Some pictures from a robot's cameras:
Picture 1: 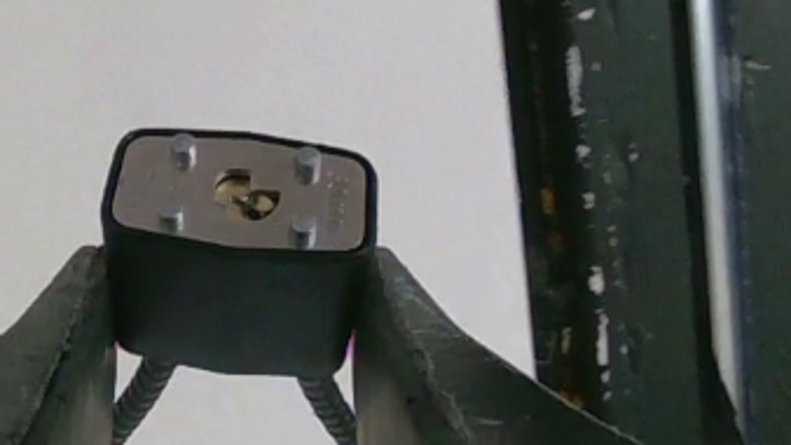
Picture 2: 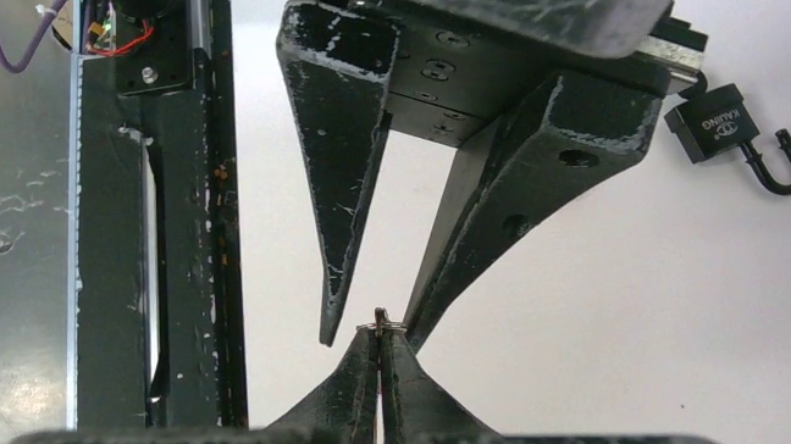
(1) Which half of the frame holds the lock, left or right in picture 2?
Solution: right
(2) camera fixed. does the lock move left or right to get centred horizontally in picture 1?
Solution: right
